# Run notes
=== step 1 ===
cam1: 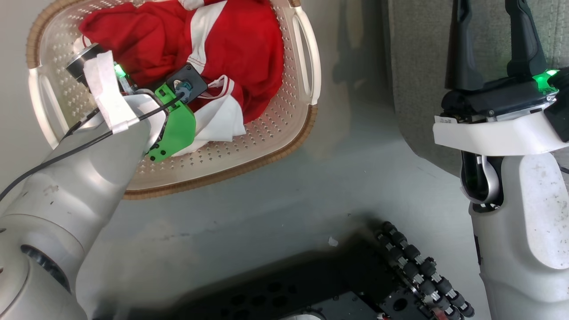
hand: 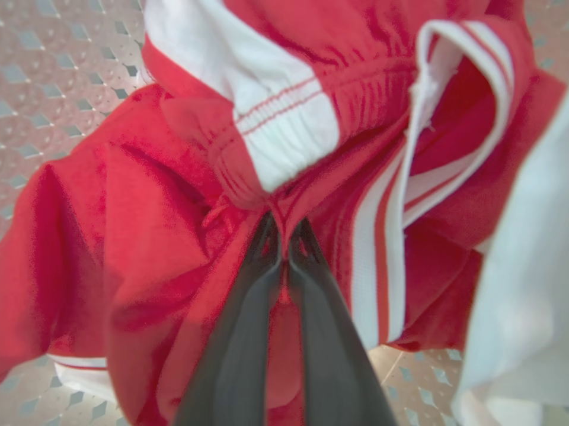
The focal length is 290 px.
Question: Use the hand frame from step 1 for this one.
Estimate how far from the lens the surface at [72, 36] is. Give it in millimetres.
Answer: 87 millimetres.

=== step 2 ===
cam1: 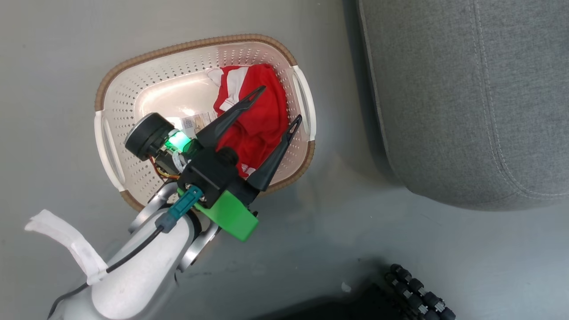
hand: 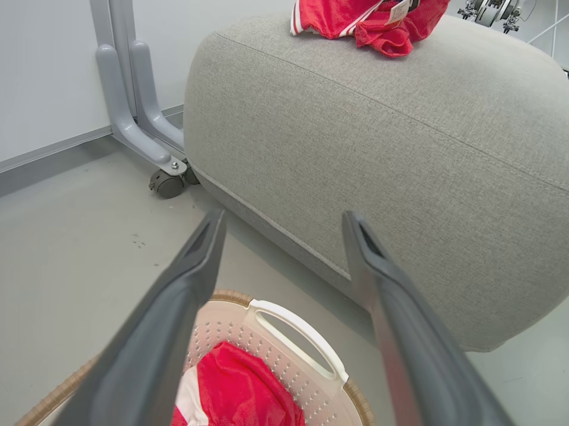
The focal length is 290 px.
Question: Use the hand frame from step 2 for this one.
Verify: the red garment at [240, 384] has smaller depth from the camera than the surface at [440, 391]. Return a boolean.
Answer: False

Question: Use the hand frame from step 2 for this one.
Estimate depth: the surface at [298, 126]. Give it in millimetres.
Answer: 330 millimetres.

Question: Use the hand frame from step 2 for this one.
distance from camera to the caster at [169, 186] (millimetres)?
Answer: 563 millimetres.

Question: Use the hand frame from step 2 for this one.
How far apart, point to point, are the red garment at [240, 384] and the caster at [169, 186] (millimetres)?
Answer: 393 millimetres.

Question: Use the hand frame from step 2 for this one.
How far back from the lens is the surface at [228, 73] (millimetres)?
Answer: 367 millimetres.

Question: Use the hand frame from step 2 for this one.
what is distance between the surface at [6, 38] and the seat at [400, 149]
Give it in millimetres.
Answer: 559 millimetres.

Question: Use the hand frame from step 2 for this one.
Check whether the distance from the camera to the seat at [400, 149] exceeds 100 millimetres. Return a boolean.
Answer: True

